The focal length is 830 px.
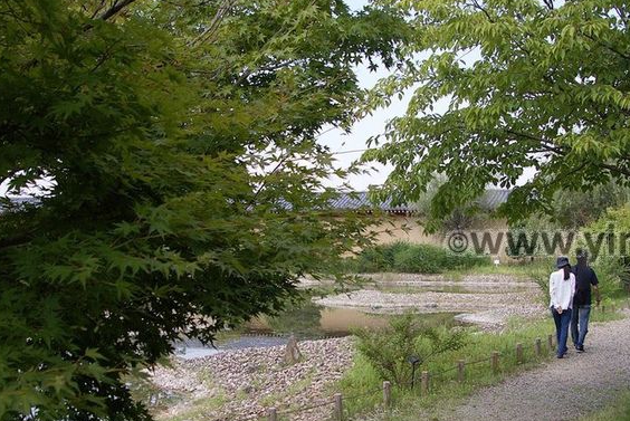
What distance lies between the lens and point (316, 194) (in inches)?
217

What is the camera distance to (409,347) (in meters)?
13.5

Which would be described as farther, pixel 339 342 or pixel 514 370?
pixel 339 342

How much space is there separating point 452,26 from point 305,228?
4.77m

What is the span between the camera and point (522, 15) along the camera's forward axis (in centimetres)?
927

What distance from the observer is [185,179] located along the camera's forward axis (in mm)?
4321

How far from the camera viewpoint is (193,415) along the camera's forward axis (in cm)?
1416

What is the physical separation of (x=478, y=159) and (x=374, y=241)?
193 inches

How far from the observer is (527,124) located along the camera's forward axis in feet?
32.1

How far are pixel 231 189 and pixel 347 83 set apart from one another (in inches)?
335

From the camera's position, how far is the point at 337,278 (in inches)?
200

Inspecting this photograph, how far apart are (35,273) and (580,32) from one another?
6.70 metres

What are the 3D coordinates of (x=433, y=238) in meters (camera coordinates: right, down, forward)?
(5.82, 1.37, 40.31)

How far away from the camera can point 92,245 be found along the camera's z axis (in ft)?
12.2

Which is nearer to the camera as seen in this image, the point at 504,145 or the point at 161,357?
the point at 161,357

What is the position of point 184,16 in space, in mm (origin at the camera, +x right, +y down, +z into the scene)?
(-1049, -1570, 6844)

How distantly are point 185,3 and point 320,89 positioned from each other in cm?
488

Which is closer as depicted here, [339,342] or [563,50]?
[563,50]

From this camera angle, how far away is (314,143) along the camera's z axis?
579cm

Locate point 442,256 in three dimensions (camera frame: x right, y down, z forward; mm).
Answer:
(6212, 2229, 39978)

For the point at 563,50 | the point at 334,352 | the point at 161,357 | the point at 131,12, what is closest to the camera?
the point at 161,357

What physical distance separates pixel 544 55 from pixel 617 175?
292cm

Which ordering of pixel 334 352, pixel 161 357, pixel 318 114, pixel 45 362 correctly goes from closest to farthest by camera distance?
pixel 45 362
pixel 161 357
pixel 318 114
pixel 334 352
